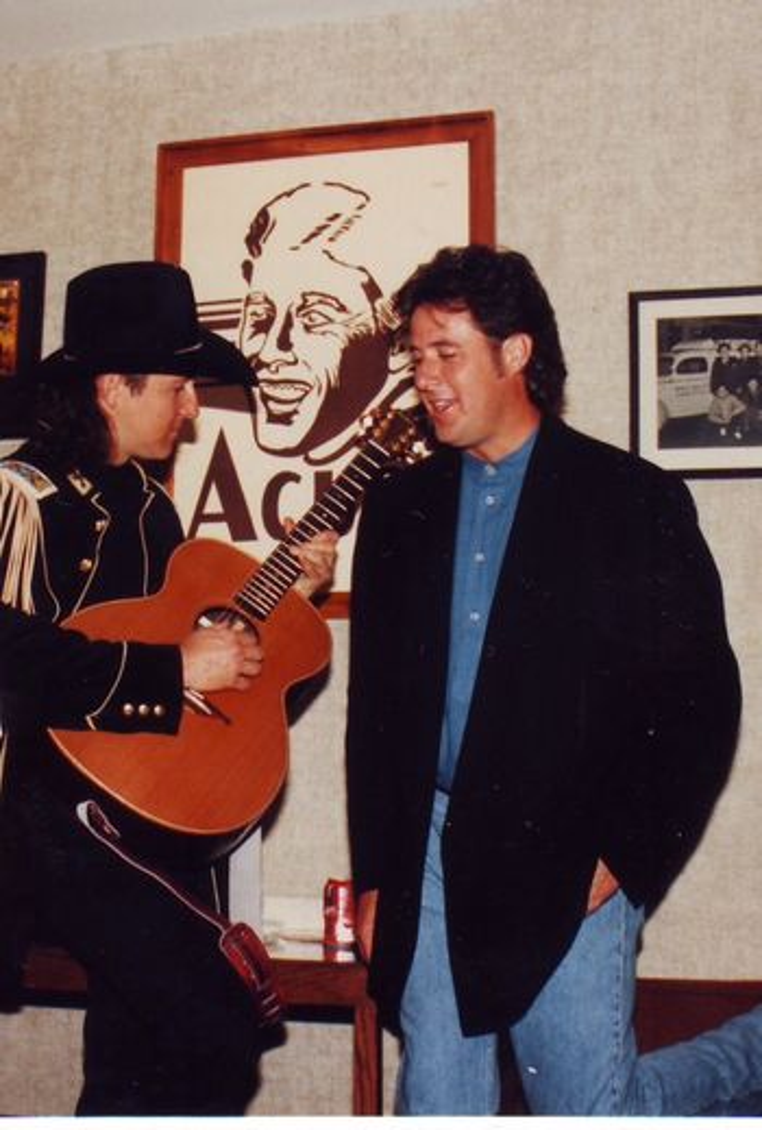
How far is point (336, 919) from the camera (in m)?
2.75
